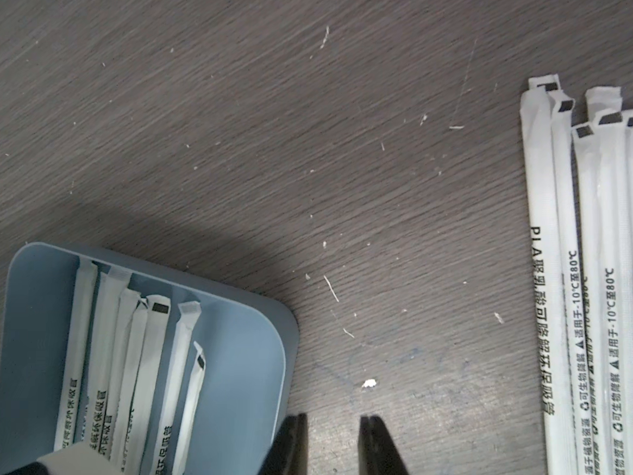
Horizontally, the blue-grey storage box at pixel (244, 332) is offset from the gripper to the left.
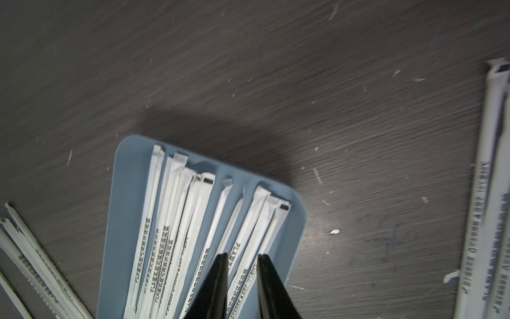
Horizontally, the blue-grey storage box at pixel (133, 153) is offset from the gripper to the left.
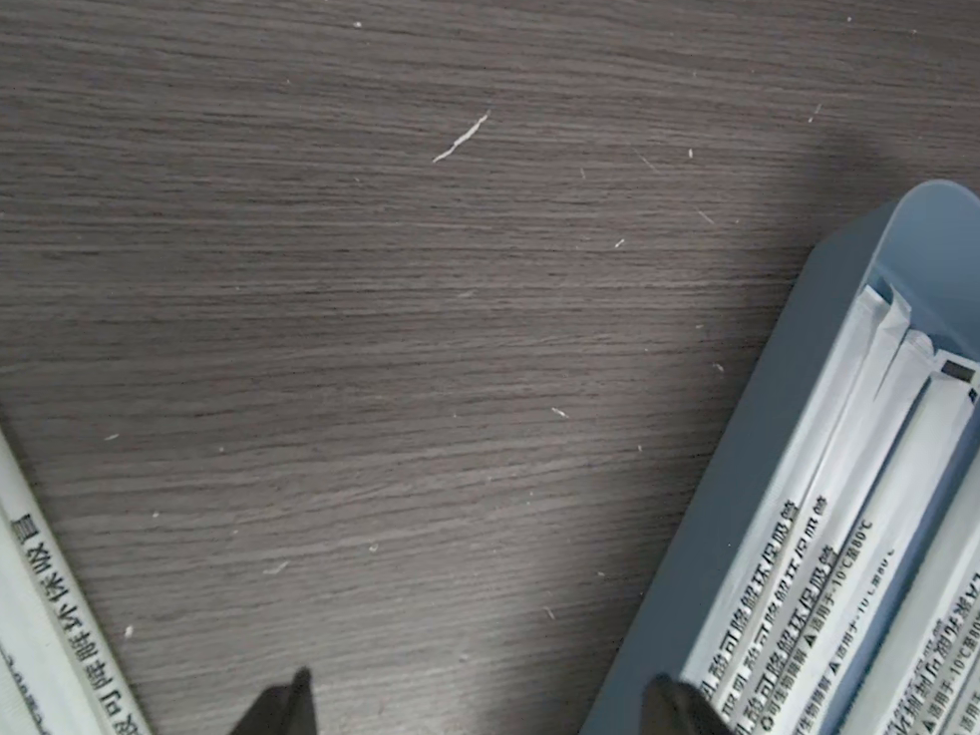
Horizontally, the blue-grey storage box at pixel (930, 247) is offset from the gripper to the right.
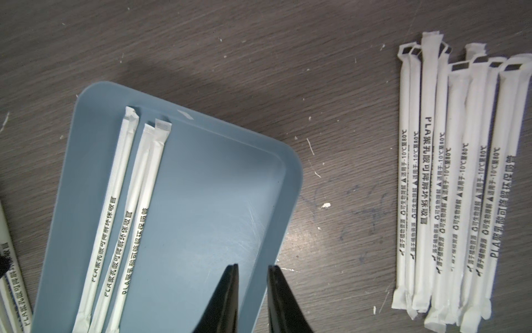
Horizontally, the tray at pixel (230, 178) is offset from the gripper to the left.
